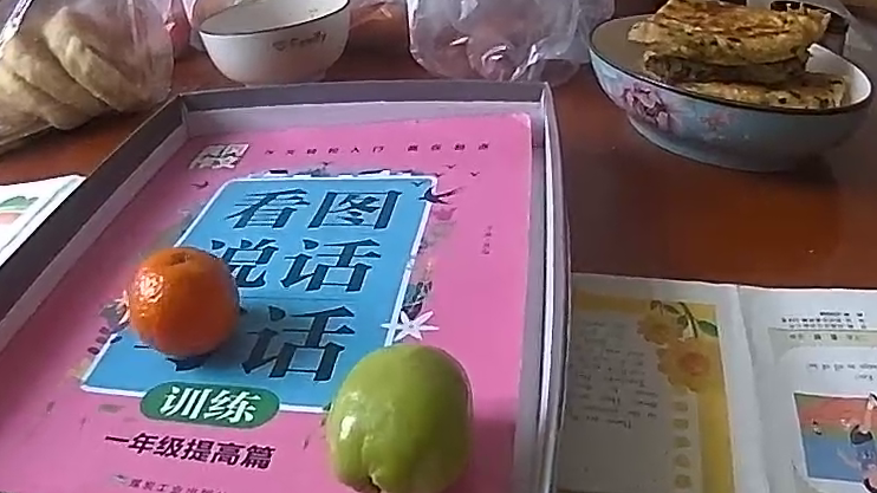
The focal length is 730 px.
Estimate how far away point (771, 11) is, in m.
0.372
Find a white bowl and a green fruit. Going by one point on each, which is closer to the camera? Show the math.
White bowl: pixel (281, 39), depth ≈ 46.4 cm
Green fruit: pixel (400, 423), depth ≈ 18.2 cm
Depths: 18.2 < 46.4
Closer to the camera: green fruit
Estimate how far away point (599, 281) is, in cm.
29.3
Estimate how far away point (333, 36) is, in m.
0.484
